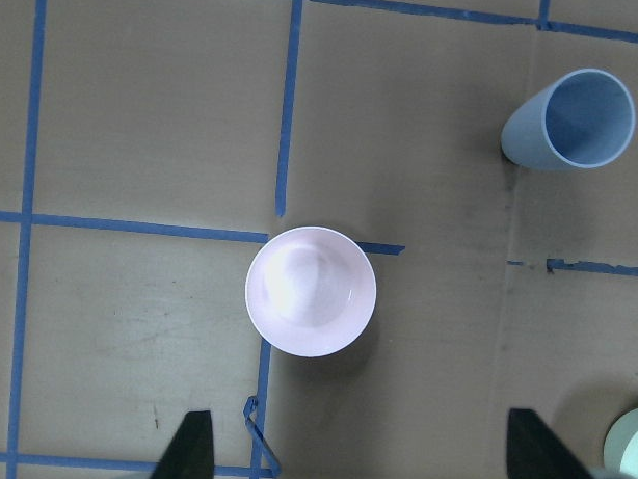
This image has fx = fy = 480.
Query: Need depth of the surface at (368,314) from the camera. Answer in centimetres. Number only.
Result: 43.8
Query: Estimate the distance from the camera to the surface at (424,430). Answer in centimetres. Number only.
Result: 49.5
Query: i need the depth for the surface at (112,393)
Answer in centimetres. Number only.
Result: 47.8
Query: Judging from the image, how far is the surface at (43,47) from the surface at (424,430)? Answer in centimetres. Number only.
Result: 53.0
Query: Quick one: depth of the surface at (43,47)? Answer in centimetres. Number only.
Result: 45.5
Query: how far away is the surface at (486,292) from the camera in this shot
Answer in centimetres. Number only.
Result: 49.0
Query: What is the Euclidean distance between the surface at (36,114) and the surface at (112,393)? Answer in centimetres. Number only.
Result: 27.8
Query: Distance between the surface at (486,292) and the surface at (131,254) please
Answer in centimetres. Number only.
Result: 35.7
